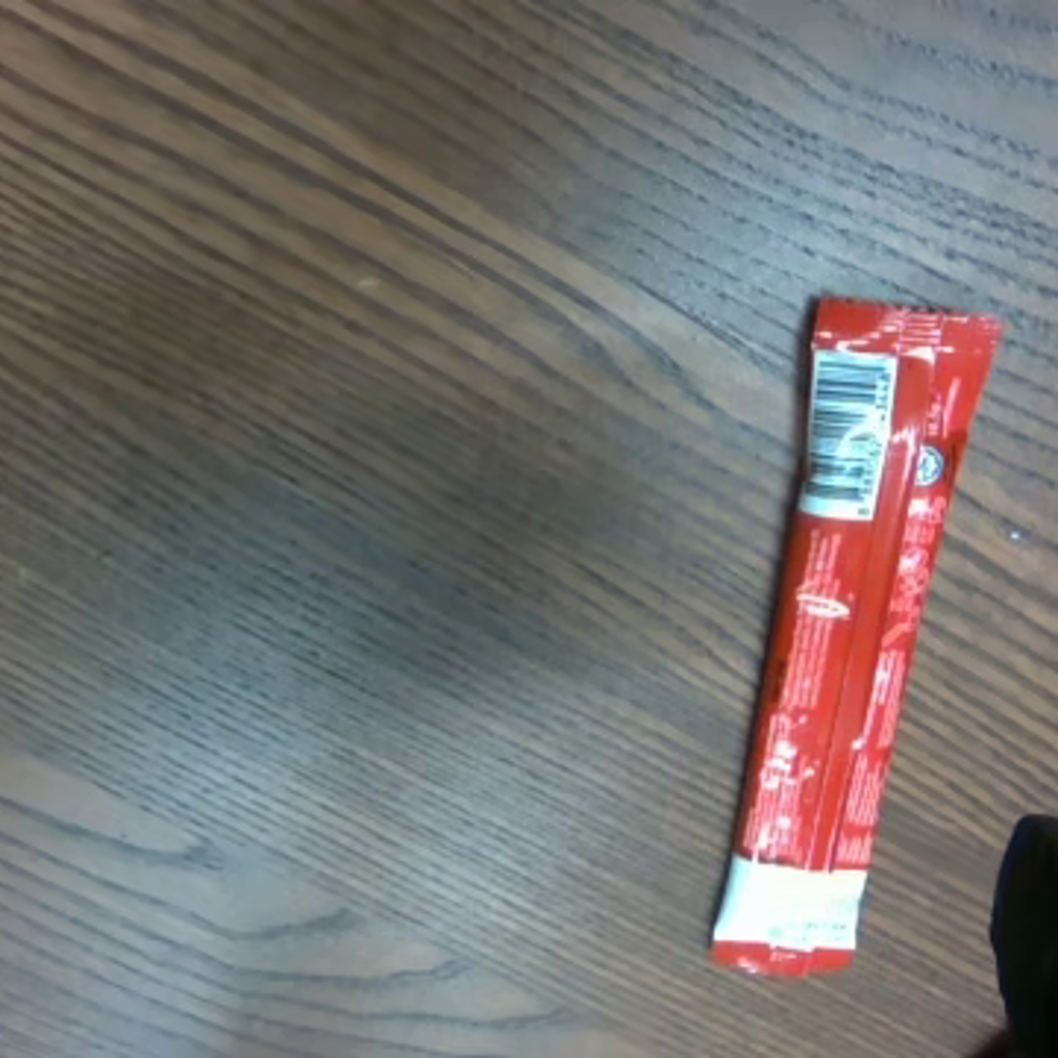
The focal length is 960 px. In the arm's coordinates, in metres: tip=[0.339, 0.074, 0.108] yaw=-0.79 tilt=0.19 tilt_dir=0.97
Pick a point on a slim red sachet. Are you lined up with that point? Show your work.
Slim red sachet: pixel (900, 357)
Spot straight below the gripper: (494, 541)
Gap right in the picture ≈ 0.079 m
Gap up in the picture ≈ 0.041 m
Picture right, in the arm's axes = (cos(yaw), sin(yaw)) = (cos(-0.79), sin(-0.79)) = (0.704, -0.710)
Picture up, in the arm's axes = (-sin(yaw), cos(yaw)) = (0.710, 0.704)
Move = gap right × picture right + gap up × picture up = 0.079 × (0.704, -0.710) + 0.041 × (0.710, 0.704) = (0.085, -0.027) m
New position = tip + move = (0.339, 0.074) + (0.085, -0.027) = (0.424, 0.047) m
Distance to move = √(0.085² + (-0.027)²) = 0.089 m
Lined up (within 0.02 m)? 0.089 ≥ 0.02, so no
